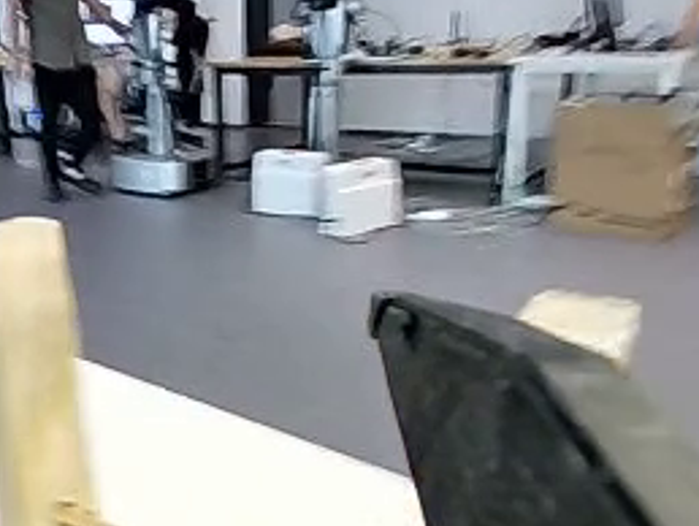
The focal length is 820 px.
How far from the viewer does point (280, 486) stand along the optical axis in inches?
20.00

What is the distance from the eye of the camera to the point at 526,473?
7.5 centimetres

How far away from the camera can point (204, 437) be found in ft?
1.81

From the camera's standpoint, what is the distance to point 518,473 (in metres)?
0.08
